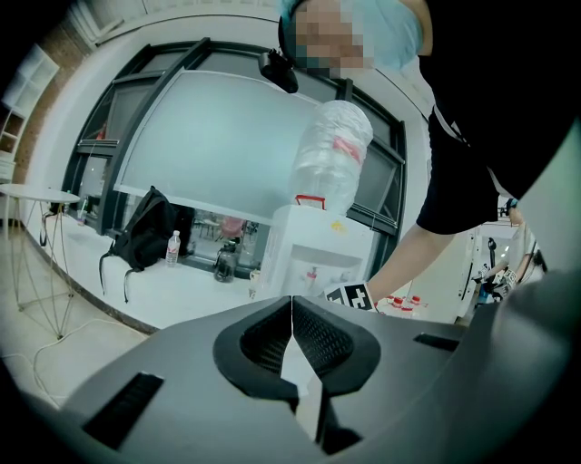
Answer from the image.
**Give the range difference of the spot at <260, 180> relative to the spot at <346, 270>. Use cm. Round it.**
57 cm

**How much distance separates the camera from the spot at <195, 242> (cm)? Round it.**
96 cm

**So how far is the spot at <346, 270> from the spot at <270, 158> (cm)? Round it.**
97 cm

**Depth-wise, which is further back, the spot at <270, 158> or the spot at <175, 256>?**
the spot at <270, 158>

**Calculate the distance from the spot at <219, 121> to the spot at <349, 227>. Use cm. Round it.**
121 cm

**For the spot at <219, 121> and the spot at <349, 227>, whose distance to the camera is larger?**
the spot at <219, 121>

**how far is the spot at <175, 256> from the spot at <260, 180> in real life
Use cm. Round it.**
81 cm

